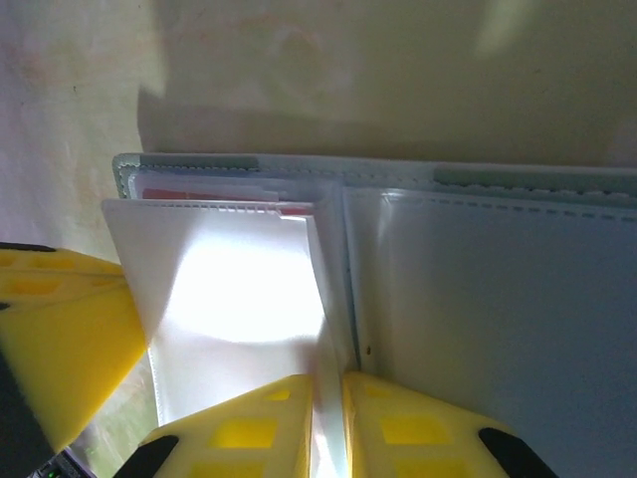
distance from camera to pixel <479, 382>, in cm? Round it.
7 centimeters
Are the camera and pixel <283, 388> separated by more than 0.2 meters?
no
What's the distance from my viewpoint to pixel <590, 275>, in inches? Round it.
2 inches
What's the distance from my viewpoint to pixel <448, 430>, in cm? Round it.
7 centimeters
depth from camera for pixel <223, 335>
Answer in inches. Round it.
4 inches
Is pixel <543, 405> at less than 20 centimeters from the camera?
yes
